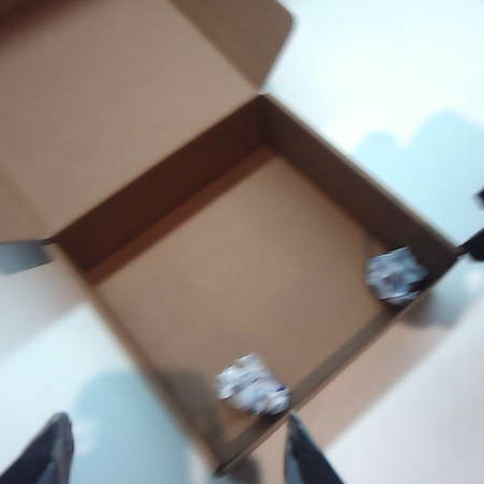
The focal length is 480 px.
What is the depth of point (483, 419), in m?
0.320
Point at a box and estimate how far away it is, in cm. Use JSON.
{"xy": [100, 124], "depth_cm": 36.4}
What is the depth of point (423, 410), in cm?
32.5
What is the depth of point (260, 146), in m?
0.424
